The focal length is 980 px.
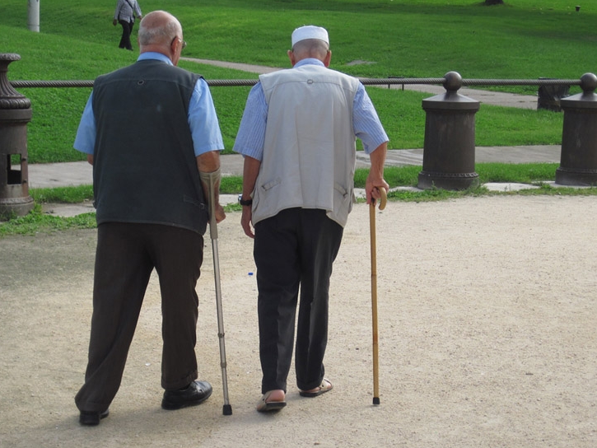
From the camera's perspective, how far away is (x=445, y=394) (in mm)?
4721

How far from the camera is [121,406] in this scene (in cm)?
453

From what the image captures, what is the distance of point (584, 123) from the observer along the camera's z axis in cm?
1106

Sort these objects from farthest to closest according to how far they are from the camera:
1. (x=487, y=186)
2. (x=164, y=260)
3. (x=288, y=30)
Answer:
(x=288, y=30), (x=487, y=186), (x=164, y=260)

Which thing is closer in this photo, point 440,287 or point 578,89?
point 440,287

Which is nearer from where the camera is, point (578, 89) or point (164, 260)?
point (164, 260)

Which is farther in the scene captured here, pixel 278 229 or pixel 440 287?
pixel 440 287

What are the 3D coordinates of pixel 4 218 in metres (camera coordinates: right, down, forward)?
(-2.49, -0.05, 8.28)

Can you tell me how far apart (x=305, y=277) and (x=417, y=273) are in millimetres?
2540

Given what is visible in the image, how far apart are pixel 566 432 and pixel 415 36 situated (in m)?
29.9

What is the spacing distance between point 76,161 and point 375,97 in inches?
304

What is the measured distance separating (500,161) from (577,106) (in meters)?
1.95

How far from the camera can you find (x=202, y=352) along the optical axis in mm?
5304

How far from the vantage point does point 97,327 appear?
14.2 feet

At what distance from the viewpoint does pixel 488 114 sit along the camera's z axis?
17.4m

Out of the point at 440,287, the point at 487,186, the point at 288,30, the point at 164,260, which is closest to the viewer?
the point at 164,260

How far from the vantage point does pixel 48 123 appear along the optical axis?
1307 cm

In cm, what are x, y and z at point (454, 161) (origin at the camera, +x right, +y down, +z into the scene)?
(164, -66, 1029)

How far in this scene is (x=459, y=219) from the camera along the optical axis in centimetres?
889

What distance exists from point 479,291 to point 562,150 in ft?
16.7

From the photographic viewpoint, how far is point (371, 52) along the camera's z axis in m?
29.7

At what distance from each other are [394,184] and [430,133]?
66 centimetres

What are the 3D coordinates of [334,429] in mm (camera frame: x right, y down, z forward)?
(159, 904, 4291)
